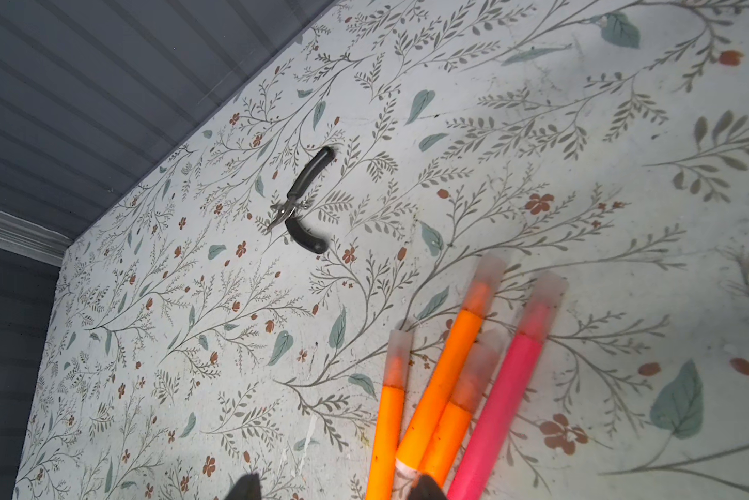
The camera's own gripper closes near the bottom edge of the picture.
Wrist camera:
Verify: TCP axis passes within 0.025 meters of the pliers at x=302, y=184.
Nope.
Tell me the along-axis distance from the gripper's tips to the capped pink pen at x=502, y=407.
Roughly 0.079 meters.
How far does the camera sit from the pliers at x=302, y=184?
Roughly 0.336 meters.
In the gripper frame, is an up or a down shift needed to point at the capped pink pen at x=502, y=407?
Down.
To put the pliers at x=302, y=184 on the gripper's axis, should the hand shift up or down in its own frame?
Up.
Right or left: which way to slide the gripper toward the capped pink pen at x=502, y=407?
Right.
